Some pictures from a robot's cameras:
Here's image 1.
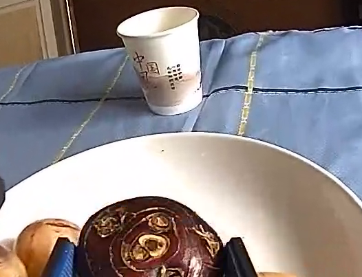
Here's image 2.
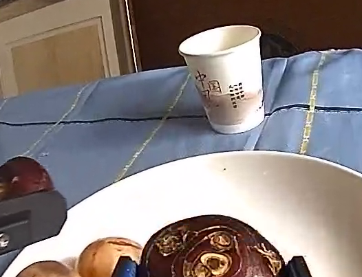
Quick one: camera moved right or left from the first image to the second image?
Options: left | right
left
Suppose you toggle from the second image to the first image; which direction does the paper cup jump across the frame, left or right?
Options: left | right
left
